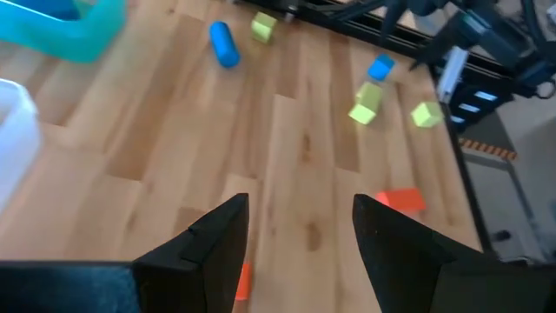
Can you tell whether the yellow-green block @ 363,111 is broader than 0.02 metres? Yes
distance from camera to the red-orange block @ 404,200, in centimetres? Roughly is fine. 37
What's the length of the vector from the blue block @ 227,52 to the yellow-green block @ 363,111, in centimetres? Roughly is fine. 22
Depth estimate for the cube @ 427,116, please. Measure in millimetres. 464
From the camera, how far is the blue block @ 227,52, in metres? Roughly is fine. 0.40
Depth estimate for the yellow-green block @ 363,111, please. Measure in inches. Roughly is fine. 17
